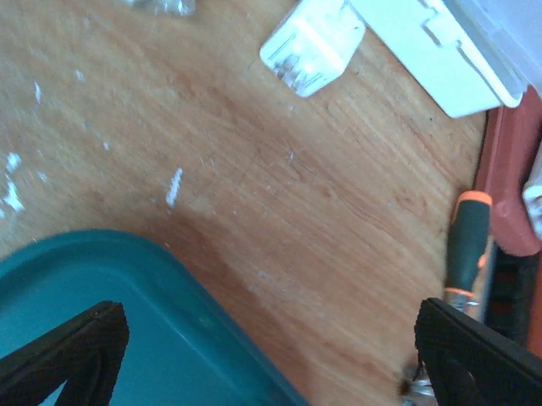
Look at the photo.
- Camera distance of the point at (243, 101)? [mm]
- Approximately 263mm
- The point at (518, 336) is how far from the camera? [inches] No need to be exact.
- Approximately 16in
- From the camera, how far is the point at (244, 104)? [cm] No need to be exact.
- Approximately 26cm
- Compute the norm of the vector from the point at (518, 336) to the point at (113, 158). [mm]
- Approximately 490mm
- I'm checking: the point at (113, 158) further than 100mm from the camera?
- Yes
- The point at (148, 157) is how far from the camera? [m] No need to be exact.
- Approximately 0.22m
